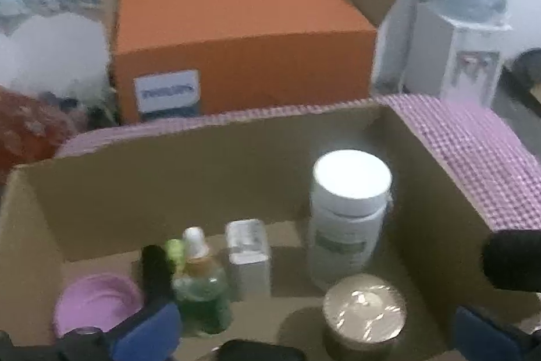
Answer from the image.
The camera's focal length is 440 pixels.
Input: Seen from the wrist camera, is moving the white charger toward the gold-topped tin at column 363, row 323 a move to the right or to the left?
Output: right
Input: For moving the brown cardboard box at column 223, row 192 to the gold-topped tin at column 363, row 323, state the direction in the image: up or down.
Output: down
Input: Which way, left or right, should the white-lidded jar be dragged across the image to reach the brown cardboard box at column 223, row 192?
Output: left
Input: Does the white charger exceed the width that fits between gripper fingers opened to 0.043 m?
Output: no
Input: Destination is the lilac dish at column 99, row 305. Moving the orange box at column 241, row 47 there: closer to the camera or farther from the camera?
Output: closer
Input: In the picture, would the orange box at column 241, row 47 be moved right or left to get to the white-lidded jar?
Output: right
